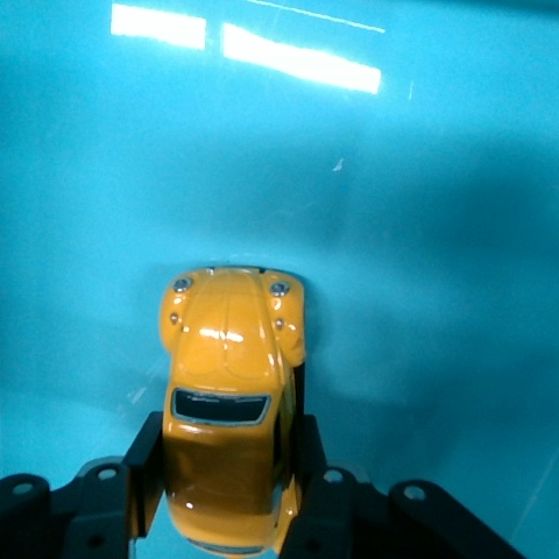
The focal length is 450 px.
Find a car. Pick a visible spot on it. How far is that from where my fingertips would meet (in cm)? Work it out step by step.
Where the fingertips would meet: at (231, 455), depth ≈ 16.4 cm
Car: at (231, 320), depth ≈ 13.5 cm
Forward = object depth - fingertip depth = 13.5 - 16.4 = -2.9 cm
Right of the fingertips ≈ 0.2 cm
Down from the fingertips ≈ -5.1 cm
Straight-line distance = √(forward² + right² + down²) = √((-2.9)² + 0.2² + (-5.1)²) = 5.9 cm
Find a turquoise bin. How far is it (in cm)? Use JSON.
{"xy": [420, 157], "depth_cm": 13.8}
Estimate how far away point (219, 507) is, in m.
0.133
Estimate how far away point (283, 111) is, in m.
0.141
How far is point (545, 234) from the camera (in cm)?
13.9
